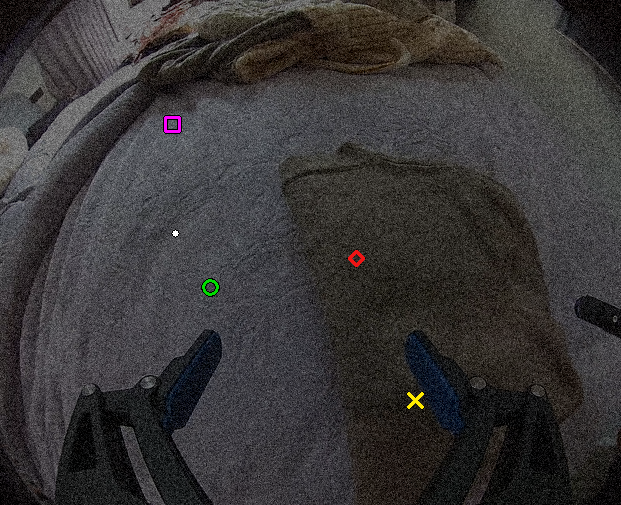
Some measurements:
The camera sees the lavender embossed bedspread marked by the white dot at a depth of 207 mm.
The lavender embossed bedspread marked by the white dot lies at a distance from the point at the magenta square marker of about 209 mm.
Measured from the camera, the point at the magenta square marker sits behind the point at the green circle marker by 84 mm.
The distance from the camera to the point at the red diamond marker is 158 mm.
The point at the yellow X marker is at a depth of 125 mm.
